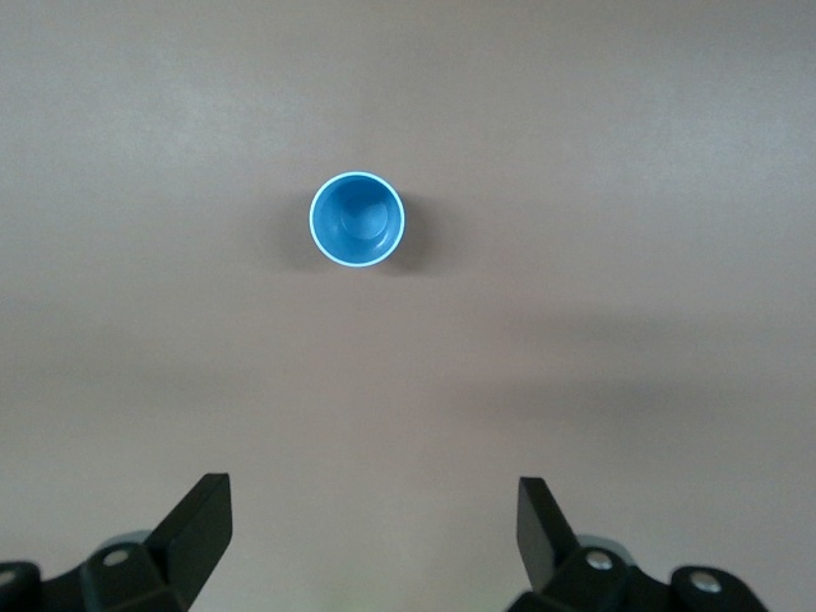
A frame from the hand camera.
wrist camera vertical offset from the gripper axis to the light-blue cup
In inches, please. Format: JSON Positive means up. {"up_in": 4.6}
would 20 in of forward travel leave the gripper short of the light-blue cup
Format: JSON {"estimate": false}
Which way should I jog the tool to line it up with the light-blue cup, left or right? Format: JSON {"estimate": "left"}
